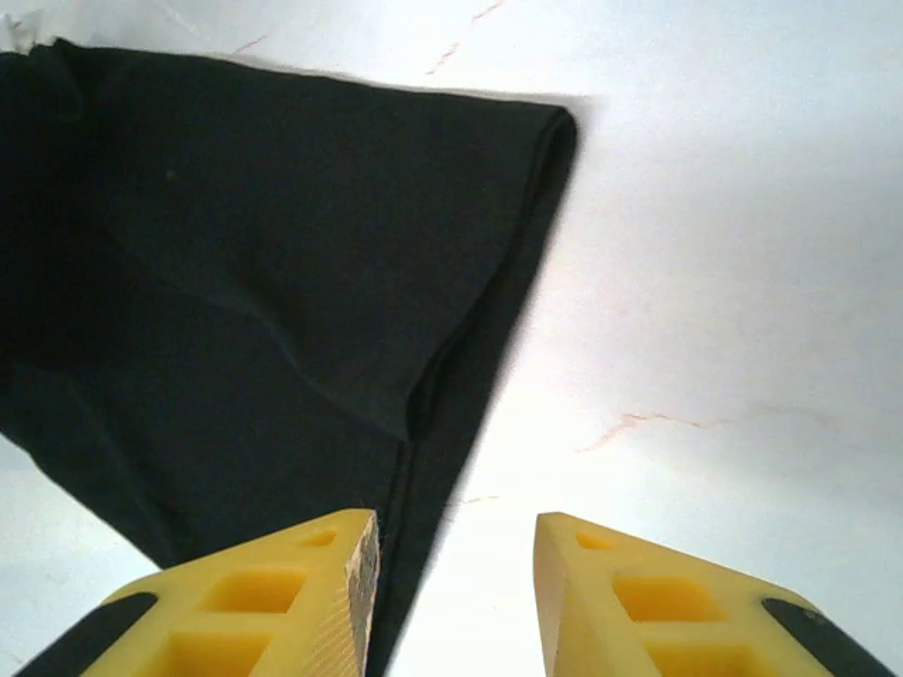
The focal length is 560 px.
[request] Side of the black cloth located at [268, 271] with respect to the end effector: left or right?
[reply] Pretty sure it's left.
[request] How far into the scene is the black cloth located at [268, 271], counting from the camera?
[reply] I'd say 0.256 m.
